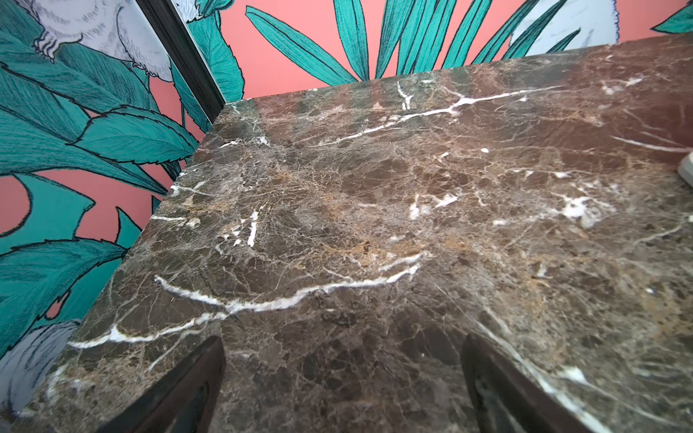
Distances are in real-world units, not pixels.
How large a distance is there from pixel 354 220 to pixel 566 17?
398 mm

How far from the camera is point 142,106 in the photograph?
1.047 feet

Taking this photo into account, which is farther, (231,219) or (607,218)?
(231,219)

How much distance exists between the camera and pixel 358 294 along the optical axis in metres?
0.18

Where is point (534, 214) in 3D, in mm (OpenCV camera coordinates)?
(152, 3, 190)

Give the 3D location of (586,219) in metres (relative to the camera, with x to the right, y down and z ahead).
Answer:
(0.182, 0.007, 0.179)

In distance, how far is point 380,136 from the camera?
287 millimetres

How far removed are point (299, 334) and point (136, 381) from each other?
0.12m

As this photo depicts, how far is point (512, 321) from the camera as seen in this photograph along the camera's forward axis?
15.0cm

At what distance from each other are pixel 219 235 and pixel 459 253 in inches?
8.54

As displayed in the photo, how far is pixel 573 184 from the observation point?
0.20 m

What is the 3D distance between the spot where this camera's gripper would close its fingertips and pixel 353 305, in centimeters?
8.0

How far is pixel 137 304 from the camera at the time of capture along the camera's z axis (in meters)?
0.21

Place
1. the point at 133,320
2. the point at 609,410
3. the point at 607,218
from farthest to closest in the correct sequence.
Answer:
the point at 133,320 > the point at 607,218 > the point at 609,410

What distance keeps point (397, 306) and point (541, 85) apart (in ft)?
0.99

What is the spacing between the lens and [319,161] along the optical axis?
282 millimetres

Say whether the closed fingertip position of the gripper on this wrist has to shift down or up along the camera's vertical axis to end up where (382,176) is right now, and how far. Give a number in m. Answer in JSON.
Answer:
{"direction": "up", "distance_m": 0.082}

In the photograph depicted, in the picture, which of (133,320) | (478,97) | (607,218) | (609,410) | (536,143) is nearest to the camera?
(609,410)

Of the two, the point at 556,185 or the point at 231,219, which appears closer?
the point at 556,185

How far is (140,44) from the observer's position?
32.2 centimetres

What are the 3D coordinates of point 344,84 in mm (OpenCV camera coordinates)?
(7, -184, 380)

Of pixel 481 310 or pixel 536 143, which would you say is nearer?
pixel 481 310

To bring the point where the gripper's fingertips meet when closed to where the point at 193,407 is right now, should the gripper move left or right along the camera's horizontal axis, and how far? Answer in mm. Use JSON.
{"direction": "left", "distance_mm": 49}

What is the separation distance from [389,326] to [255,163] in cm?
23.6

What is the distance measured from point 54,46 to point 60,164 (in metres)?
0.11

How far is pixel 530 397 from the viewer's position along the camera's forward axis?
0.212 ft

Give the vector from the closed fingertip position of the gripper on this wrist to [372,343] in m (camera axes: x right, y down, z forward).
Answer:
(0.020, 0.030, 0.062)
